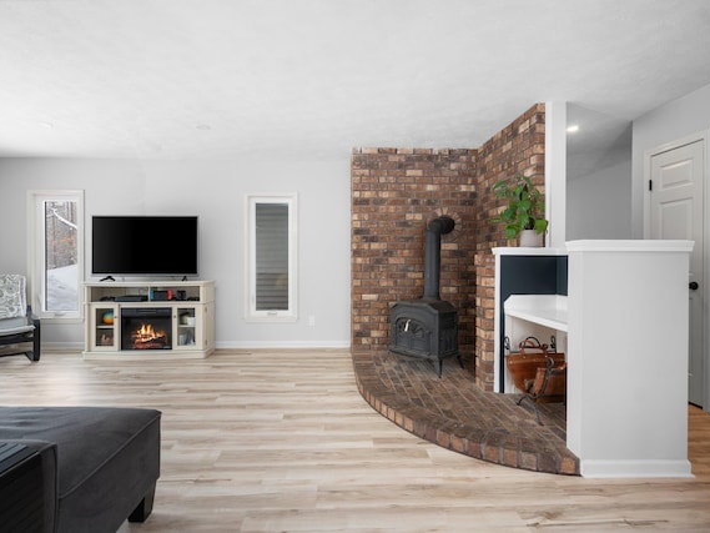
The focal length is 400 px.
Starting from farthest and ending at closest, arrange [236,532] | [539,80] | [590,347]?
1. [539,80]
2. [590,347]
3. [236,532]

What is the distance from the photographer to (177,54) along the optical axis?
7.95 feet

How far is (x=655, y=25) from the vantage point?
2107 mm

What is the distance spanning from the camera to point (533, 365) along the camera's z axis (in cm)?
264

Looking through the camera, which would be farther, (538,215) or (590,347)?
(538,215)

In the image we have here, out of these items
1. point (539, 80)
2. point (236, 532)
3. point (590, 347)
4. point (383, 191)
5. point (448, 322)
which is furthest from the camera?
point (383, 191)

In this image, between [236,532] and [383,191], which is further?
[383,191]

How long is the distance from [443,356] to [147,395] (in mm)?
2461

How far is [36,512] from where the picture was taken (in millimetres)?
998

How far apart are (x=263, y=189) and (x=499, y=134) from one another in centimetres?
276

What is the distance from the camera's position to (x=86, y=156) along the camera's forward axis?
4.78 m

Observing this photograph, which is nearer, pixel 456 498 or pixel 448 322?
pixel 456 498

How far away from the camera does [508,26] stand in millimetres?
2128

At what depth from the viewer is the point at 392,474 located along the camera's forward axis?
2.02 meters

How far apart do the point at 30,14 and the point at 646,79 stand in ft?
12.1

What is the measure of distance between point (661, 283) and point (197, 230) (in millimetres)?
4438

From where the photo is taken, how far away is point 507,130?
367 centimetres

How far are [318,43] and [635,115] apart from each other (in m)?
2.82

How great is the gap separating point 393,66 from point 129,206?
12.6 feet

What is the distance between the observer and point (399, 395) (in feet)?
9.53

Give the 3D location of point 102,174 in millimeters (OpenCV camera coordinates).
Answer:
(-3072, -1125, 4891)

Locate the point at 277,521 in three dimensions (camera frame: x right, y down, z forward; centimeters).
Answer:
(-32, 106, 167)

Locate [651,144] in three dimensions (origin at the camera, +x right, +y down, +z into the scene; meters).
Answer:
(2.47, -1.02, 3.34)
